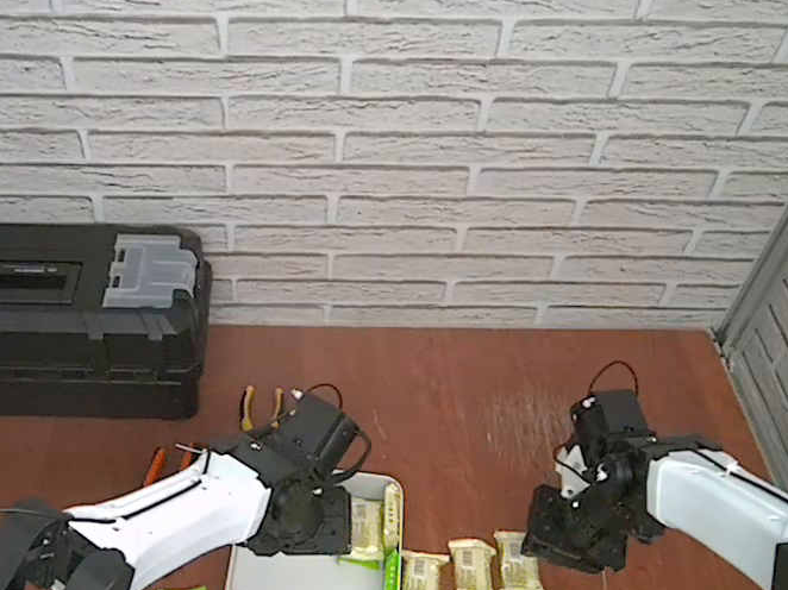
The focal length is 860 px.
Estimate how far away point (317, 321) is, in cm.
125.7
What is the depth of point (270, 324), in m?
1.262
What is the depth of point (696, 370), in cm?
120.1
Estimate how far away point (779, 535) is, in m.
0.555
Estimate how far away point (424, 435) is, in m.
1.119
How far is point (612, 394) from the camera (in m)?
0.812
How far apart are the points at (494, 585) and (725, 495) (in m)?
0.377
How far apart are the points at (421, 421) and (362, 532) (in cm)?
21.7
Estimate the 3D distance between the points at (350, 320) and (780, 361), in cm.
58.7
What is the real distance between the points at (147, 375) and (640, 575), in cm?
62.1
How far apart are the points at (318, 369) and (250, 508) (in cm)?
54.4
